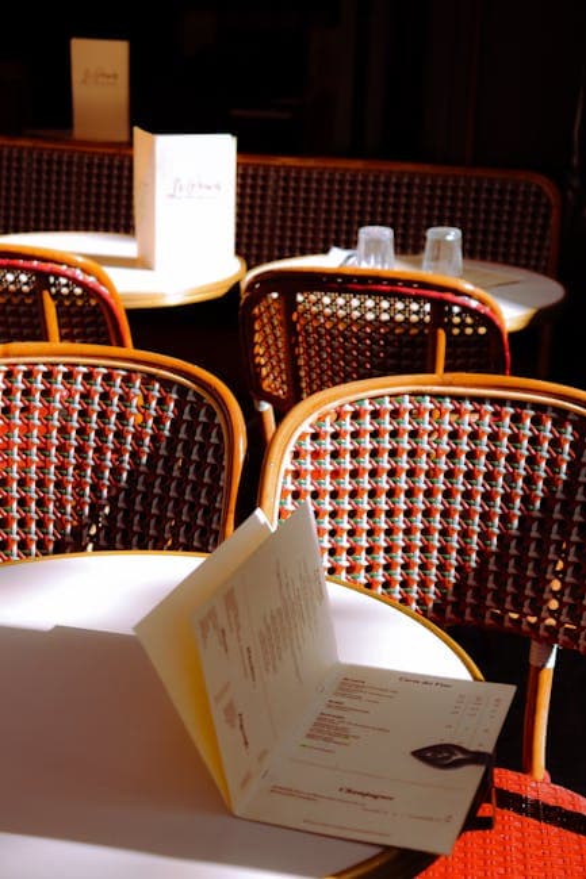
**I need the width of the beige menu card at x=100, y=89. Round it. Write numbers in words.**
twelve centimetres

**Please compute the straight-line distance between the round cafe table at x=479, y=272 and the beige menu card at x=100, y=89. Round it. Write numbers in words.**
one hundred eleven centimetres

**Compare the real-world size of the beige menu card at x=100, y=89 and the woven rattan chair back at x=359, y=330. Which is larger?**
the woven rattan chair back

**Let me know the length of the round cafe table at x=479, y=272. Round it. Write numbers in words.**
fifty-five centimetres

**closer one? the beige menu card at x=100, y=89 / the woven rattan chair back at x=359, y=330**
the woven rattan chair back

